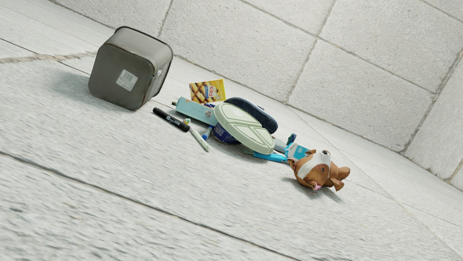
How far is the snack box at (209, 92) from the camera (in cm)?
132.9
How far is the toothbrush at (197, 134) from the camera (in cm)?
92.9
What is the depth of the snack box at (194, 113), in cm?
110.3
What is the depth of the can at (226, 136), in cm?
103.2
